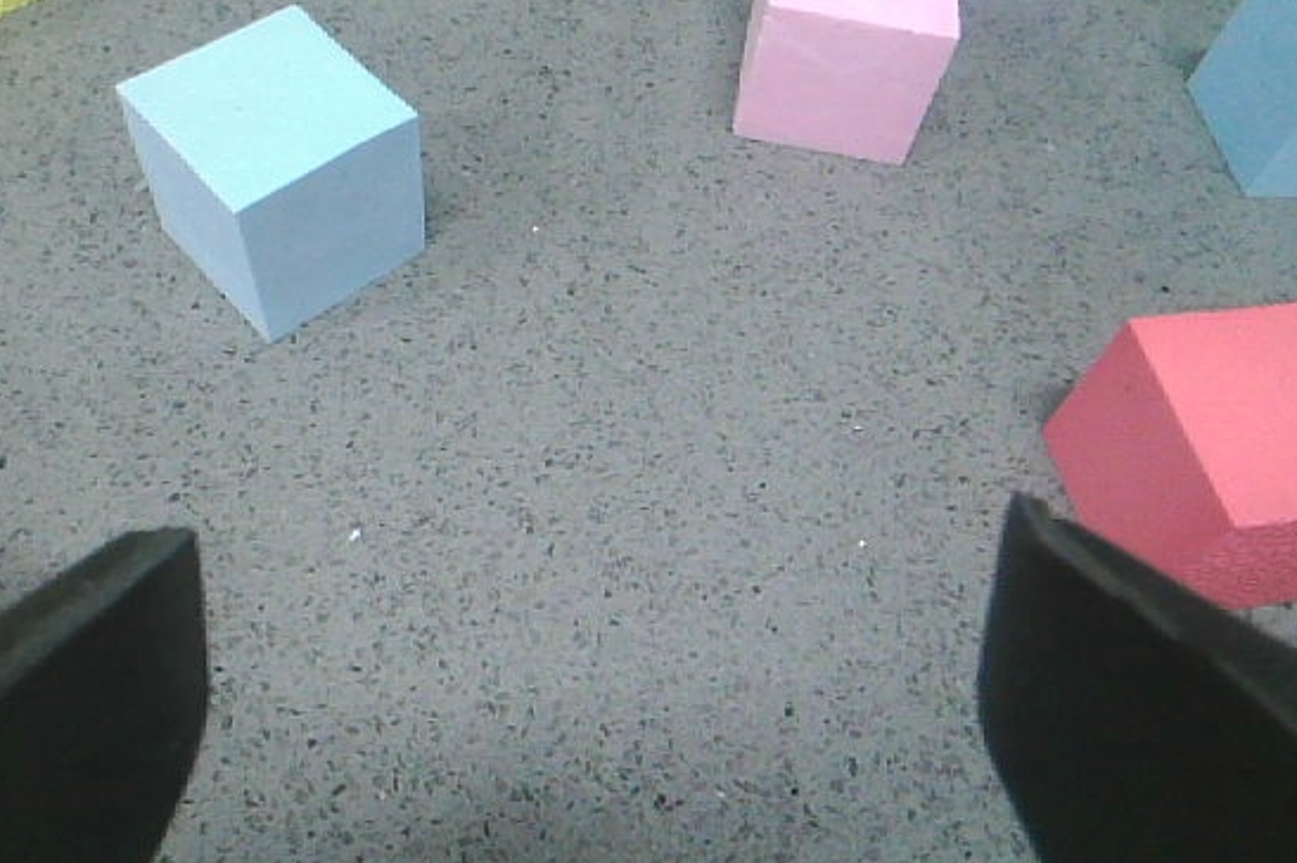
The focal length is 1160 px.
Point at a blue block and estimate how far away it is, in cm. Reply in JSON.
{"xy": [278, 155], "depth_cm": 31.6}
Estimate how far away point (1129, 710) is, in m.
0.08
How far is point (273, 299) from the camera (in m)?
0.34
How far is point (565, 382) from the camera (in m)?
0.35
